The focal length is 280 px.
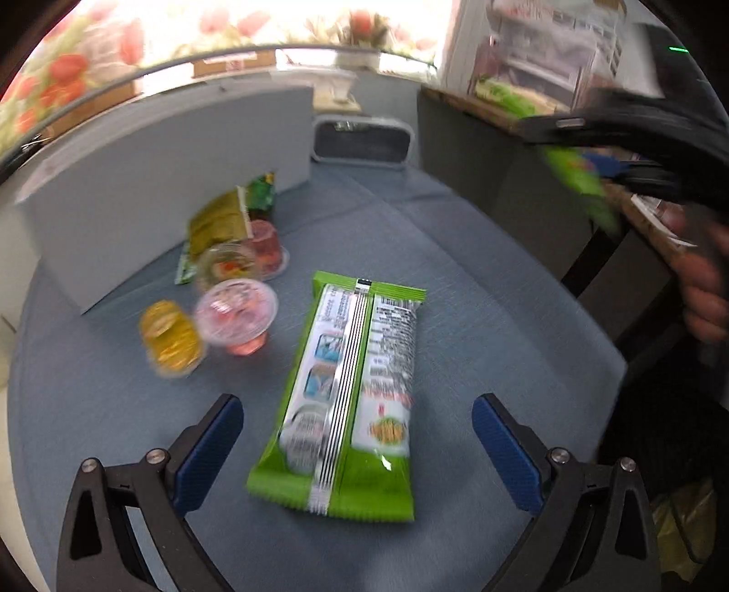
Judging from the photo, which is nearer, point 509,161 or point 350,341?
point 350,341

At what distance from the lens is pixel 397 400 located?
13.1 cm

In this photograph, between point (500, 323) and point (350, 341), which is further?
point (500, 323)

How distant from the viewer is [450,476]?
12.3cm

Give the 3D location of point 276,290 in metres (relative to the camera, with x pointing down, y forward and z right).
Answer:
(-0.017, 0.183, -0.056)

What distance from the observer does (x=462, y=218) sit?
0.28m

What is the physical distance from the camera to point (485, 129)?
0.75 meters

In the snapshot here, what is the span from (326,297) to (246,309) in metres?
0.05

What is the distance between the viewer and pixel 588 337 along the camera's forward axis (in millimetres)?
201

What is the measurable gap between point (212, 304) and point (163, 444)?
0.274ft

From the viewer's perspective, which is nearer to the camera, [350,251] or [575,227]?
[350,251]

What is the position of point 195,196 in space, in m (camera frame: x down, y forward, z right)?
(-0.100, 0.191, -0.139)

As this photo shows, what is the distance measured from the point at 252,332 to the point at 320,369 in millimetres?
39

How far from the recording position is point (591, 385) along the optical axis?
16.8 centimetres

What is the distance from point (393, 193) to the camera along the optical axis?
29.2 centimetres

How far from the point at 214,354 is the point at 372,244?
5.81 inches

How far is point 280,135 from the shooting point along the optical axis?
0.22 metres

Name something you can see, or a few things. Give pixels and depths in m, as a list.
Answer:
- blue-grey table (478,296): 0.206 m
- grey stand (361,140): 0.311 m
- yellow snack (171,339): 0.127 m
- green seaweed packet (346,396): 0.129 m
- white box (159,182): 0.155 m
